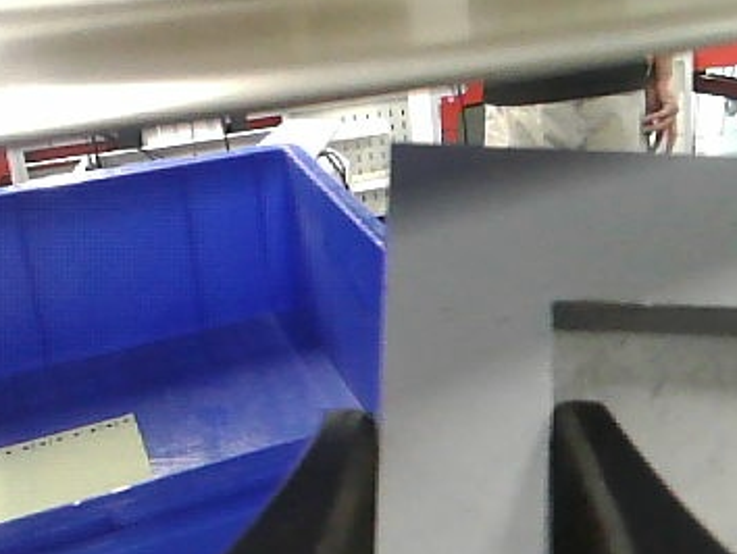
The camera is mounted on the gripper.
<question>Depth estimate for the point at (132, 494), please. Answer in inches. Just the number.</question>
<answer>20</answer>
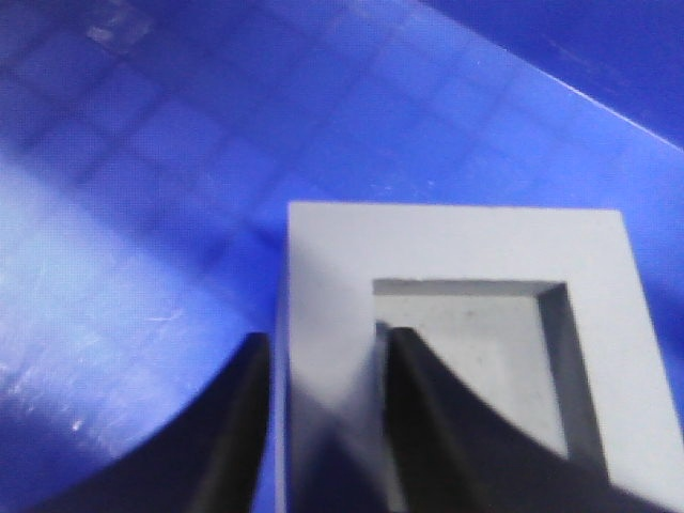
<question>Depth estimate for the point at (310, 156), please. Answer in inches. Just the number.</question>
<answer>9</answer>
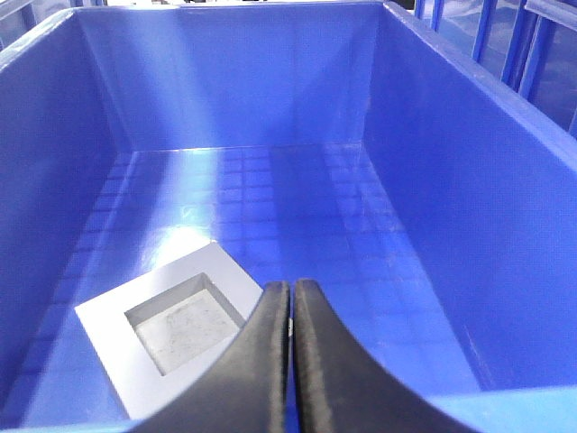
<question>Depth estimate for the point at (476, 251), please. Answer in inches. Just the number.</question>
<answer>11</answer>
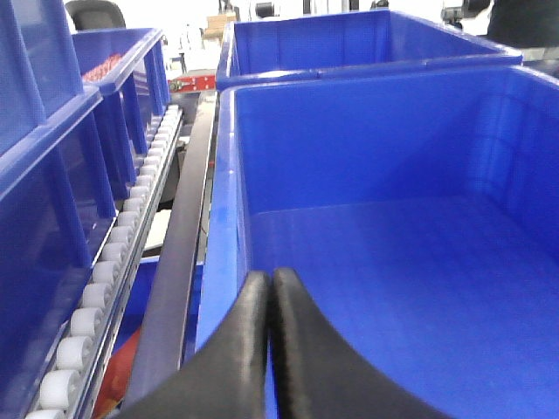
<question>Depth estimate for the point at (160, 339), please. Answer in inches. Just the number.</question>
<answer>14</answer>
